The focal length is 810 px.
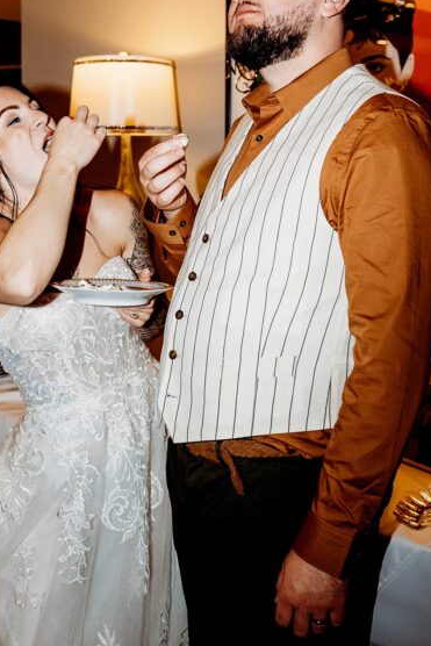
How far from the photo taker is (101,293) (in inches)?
55.1

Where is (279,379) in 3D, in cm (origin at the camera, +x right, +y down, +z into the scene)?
(10, 9, 136)

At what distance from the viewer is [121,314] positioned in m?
1.77

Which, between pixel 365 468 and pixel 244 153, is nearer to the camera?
pixel 365 468

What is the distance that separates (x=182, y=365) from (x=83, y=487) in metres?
0.36

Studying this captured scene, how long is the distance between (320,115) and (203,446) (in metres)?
0.61

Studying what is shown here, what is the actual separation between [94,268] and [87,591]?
69 cm

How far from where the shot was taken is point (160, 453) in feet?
5.87

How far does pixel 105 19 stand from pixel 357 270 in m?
2.56

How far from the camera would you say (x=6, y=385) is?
2.47 meters

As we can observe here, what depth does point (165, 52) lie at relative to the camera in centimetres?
320

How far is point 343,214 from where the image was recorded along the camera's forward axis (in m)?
1.28

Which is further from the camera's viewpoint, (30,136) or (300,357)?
(30,136)

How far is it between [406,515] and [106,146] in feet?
8.17

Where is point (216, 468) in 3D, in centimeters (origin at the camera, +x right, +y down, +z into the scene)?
(0, 25, 144)

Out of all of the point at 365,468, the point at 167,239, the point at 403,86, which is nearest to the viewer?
the point at 365,468

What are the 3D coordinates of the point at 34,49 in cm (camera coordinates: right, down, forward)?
(-84, -128, 363)

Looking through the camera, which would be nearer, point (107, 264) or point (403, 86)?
point (107, 264)

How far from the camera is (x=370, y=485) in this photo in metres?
1.27

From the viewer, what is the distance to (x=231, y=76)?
115 inches

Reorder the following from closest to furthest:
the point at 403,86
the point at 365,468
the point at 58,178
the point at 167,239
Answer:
the point at 365,468 < the point at 58,178 < the point at 167,239 < the point at 403,86

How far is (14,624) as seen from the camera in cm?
160

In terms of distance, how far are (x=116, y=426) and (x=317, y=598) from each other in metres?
0.58
